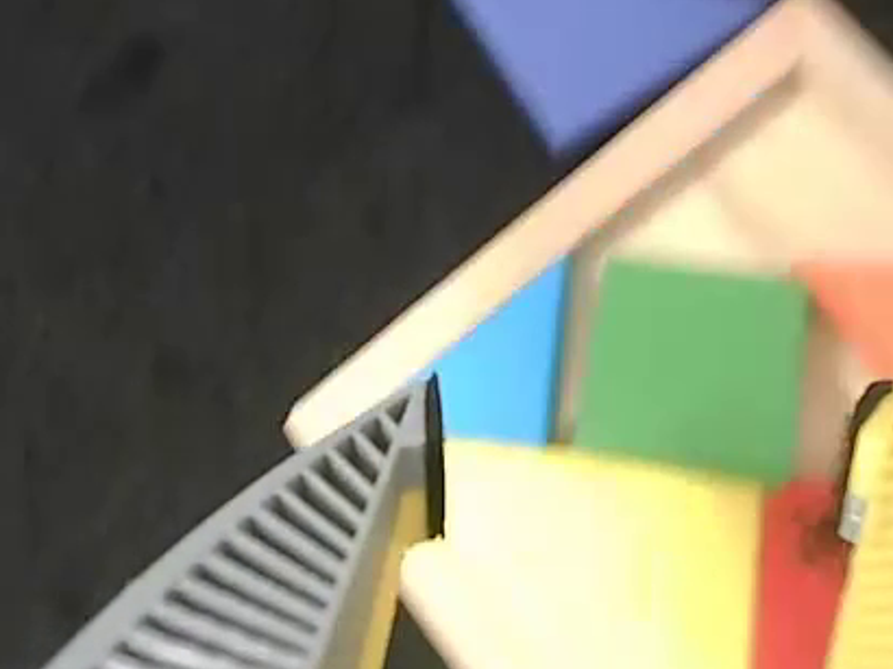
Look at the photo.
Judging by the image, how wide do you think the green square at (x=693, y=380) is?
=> 3.6 cm
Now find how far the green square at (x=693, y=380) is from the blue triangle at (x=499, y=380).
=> 3.4 cm
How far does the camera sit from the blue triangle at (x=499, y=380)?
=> 17.6 cm
